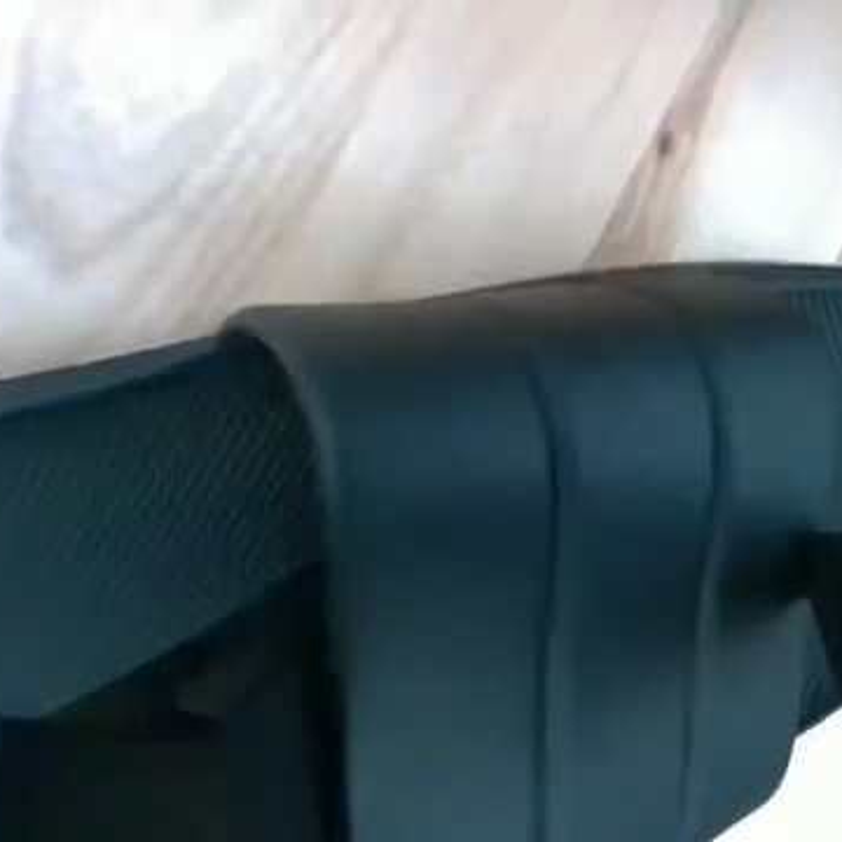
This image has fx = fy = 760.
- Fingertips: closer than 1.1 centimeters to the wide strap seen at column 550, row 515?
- no
